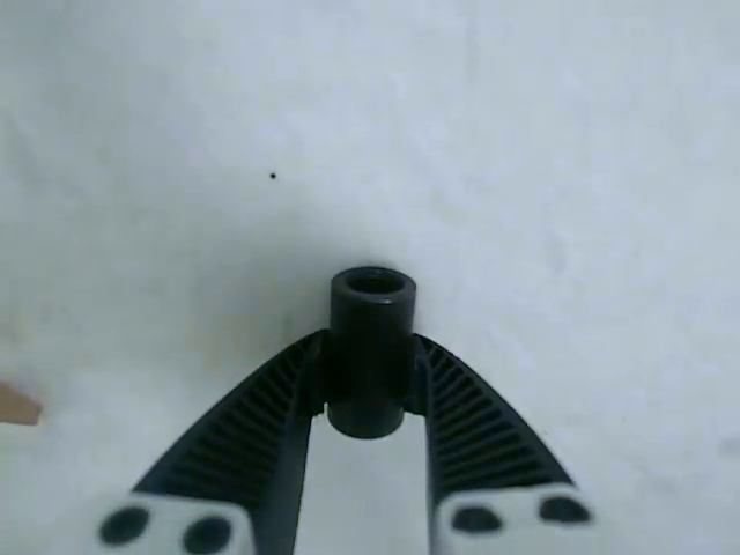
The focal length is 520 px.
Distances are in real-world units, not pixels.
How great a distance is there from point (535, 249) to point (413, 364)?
51 millimetres

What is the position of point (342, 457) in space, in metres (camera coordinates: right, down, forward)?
(-0.013, 0.061, 0.178)

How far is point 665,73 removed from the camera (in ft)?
0.43

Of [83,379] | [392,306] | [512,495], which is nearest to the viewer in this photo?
[512,495]

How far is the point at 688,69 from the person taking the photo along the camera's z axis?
0.425 feet

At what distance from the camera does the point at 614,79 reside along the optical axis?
0.428 ft

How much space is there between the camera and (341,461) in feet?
0.59

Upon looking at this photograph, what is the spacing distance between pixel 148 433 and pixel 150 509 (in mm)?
113

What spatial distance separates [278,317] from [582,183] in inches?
3.76

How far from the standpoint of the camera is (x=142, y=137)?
13.7 cm

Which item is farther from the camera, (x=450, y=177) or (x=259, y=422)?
(x=450, y=177)

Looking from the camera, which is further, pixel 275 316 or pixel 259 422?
pixel 275 316

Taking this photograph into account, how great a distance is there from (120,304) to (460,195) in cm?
10.6

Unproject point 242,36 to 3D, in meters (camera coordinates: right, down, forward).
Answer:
(-0.033, -0.058, 0.125)

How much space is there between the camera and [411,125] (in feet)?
0.45

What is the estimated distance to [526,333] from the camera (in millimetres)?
161

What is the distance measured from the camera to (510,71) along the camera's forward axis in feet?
0.43

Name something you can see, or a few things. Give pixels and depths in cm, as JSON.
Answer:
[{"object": "black sleeve", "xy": [372, 303], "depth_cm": 12.0}]
